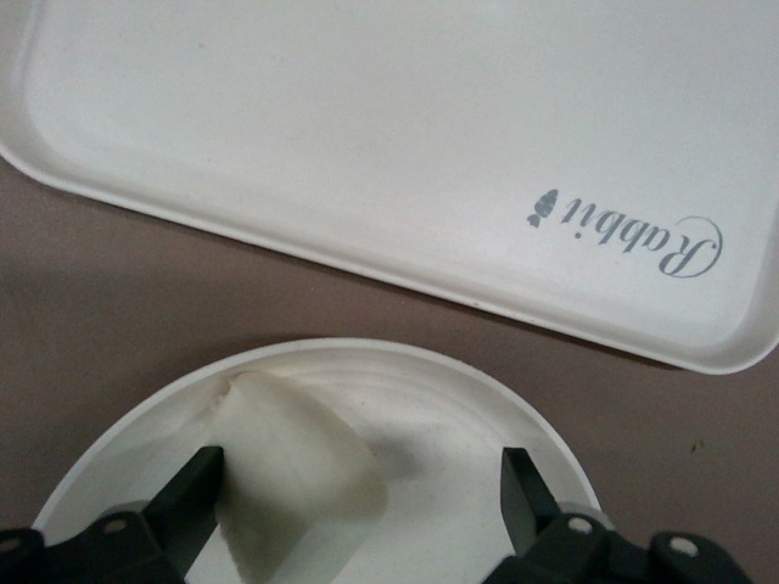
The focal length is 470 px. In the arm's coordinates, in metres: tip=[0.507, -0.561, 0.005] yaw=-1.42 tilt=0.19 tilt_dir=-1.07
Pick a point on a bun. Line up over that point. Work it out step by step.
Bun: pixel (292, 469)
Spot straight below the gripper: (363, 475)
Gap right in the image ≈ -0.023 m
Gap up in the image ≈ 0.016 m
Image right, in the arm's axes = (cos(yaw), sin(yaw)) = (cos(-1.42), sin(-1.42)) = (0.150, -0.989)
Image up, in the arm's axes = (-sin(yaw), cos(yaw)) = (0.989, 0.150)
Move = gap right * image right + gap up * image up = -0.023 * (0.150, -0.989) + 0.016 * (0.989, 0.150) = (0.012, 0.025) m
Goal = tip + move = (0.507, -0.561) + (0.012, 0.025) = (0.519, -0.536) m
Length of the move = sqrt(0.012^2 + 0.025^2) = 0.028 m
Already lined up (within 0.02 m)? 0.028 >= 0.02, so no
